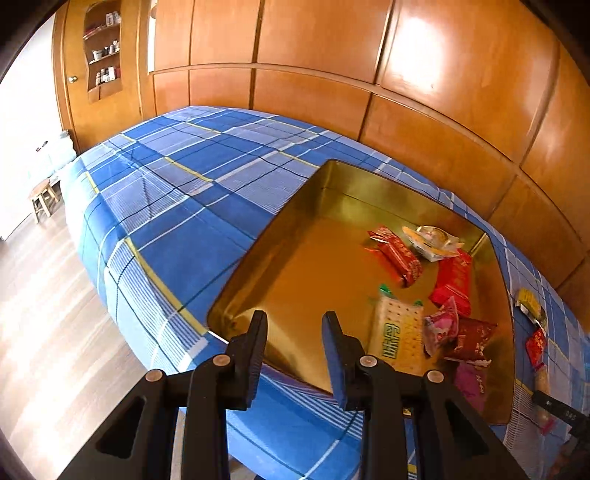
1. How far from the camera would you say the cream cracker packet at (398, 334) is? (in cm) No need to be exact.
about 17 cm
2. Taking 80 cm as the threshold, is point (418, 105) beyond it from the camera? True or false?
false
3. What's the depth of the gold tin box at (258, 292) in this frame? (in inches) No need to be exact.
about 8 in
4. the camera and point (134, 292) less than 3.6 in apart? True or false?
false
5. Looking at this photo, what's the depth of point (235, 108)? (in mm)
about 607 mm
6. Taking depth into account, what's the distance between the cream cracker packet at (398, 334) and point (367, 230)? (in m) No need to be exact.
about 0.15 m
